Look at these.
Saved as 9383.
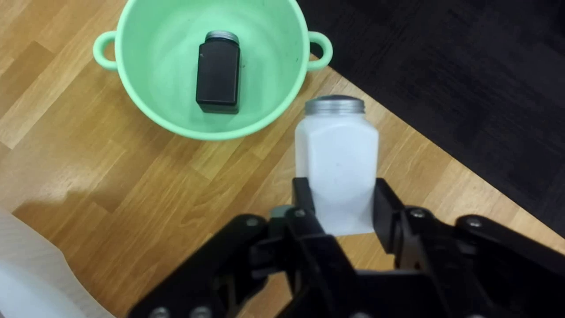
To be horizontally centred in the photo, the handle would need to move right.
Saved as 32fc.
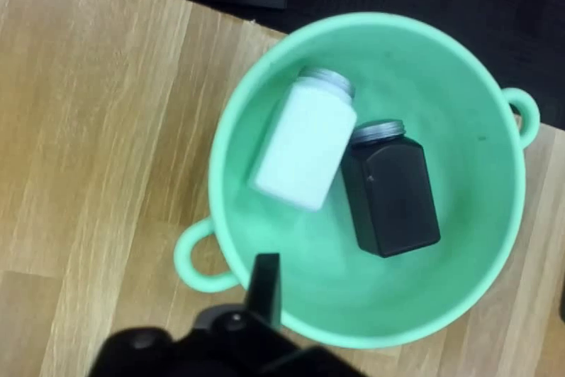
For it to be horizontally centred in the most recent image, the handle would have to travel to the left.
